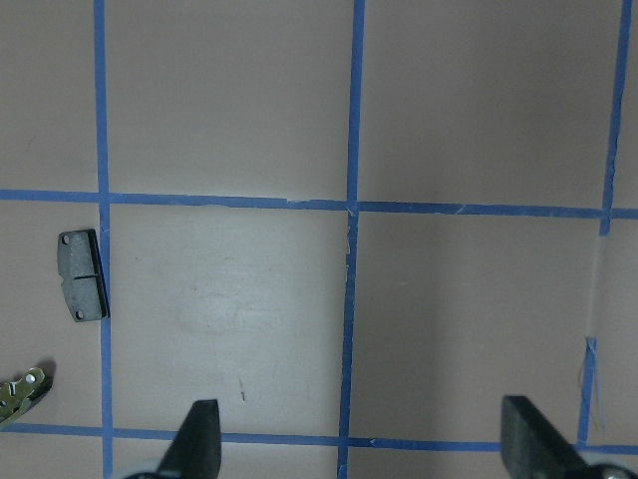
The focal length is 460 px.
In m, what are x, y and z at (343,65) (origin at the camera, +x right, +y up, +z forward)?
(0.020, 0.163, 0.428)

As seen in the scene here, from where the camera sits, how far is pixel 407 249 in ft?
1.466

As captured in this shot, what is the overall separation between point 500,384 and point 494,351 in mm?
35

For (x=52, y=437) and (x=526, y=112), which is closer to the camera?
(x=526, y=112)

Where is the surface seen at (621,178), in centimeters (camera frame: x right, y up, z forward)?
(28.4, 6.0, 43.7)

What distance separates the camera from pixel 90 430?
47.2 cm

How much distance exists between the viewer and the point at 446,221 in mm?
443

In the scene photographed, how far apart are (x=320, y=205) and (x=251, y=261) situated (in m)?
0.087

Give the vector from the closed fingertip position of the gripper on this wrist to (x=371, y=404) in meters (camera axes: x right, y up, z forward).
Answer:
(0.038, -0.107, 0.305)

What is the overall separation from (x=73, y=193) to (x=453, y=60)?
1.248 ft

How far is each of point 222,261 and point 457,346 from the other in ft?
0.804

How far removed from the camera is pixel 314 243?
0.447 metres

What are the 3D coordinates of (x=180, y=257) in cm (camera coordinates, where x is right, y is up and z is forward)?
(-13.7, -1.6, 45.1)

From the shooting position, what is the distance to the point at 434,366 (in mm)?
460

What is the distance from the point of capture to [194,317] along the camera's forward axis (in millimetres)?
457

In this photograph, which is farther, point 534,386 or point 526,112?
point 534,386

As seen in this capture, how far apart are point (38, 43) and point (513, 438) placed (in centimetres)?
49.8

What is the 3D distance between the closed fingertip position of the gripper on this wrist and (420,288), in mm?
303

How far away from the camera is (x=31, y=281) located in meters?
0.455

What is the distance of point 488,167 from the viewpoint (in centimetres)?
43.7

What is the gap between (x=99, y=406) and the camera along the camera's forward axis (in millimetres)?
469

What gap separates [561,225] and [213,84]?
356 mm

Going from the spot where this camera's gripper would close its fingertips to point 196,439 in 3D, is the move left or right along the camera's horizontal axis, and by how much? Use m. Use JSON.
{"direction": "left", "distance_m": 0.045}

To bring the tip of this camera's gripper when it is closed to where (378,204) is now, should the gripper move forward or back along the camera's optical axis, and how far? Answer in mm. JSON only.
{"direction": "forward", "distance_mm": 282}
